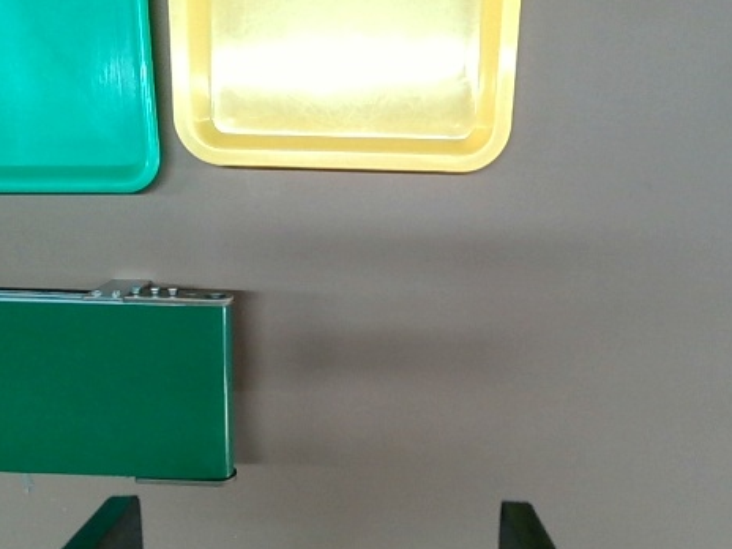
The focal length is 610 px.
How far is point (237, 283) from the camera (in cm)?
53.5
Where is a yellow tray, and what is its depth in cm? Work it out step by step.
Location: (349, 40)
Endpoints: (171, 42), (516, 42)
Apparent size = 516 - 171 = 345 px
True size ≈ 26.4 cm
Distance from the camera = focal length × true size / apparent size = 610 × 26.4 / 345 = 46.7 cm
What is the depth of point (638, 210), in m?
0.516
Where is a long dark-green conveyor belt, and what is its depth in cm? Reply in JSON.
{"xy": [40, 387], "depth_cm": 48.5}
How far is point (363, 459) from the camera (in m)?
0.573
